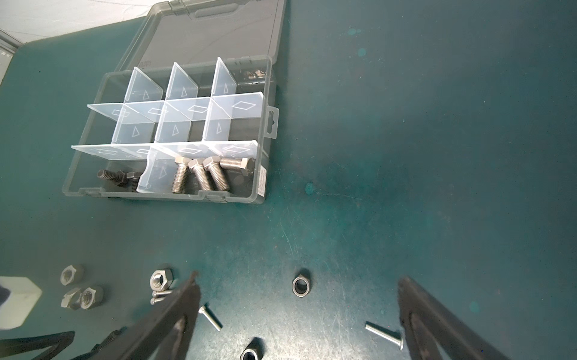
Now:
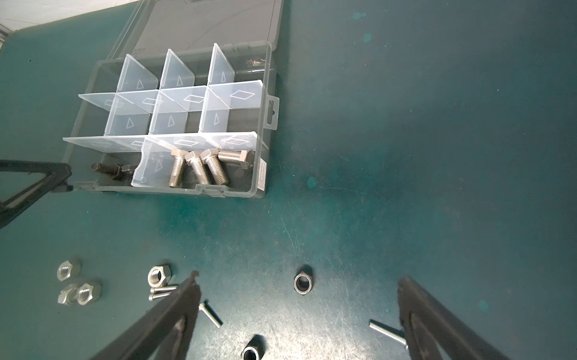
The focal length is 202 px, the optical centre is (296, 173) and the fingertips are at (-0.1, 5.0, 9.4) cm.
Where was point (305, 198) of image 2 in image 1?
[303, 203]
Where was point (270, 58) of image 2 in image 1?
[270, 71]
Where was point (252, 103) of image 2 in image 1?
[253, 113]
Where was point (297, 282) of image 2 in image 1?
[295, 285]
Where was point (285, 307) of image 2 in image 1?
[283, 310]
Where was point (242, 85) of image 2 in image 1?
[243, 96]
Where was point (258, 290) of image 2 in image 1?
[257, 293]
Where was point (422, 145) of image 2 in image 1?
[414, 153]
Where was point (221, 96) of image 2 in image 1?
[224, 106]
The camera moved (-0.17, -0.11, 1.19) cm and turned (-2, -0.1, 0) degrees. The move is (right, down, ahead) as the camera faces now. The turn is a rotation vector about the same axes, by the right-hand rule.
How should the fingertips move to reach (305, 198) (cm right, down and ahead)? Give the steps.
In image 1: (303, 203)
Lens distortion: small
Corrected for the turn = (303, 203) rotated by (2, 0.1, 0) degrees = (303, 196)
Parallax in x = 303 - 305 = -2 px, too small to triangulate
Estimated depth ≈ 26.4 cm
Right of the camera ≈ 1.1 cm
Down from the camera ≈ 3.0 cm
From the fingertips = (right, down, depth) - fingertips = (1.1, 3.0, 26.4) - (-0.1, 5.0, 9.4) = (1.2, -2.0, 17.0) cm
Is that point where the fingertips would close? no
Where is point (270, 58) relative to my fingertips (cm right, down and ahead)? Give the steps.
In image 1: (270, 71)
Lens distortion: small
Corrected for the turn = (270, 71) rotated by (2, 0.1, 0) degrees = (270, 62)
Parallax in y = 62 - 58 = 4 px, too small to triangulate
Estimated depth ≈ 27.3 cm
Right of the camera ≈ -3.6 cm
Down from the camera ≈ -14.6 cm
From the fingertips = (right, down, depth) - fingertips = (-3.6, -14.6, 27.3) - (-0.1, 5.0, 9.4) = (-3.5, -19.6, 17.9) cm
Is that point where the fingertips would close? no
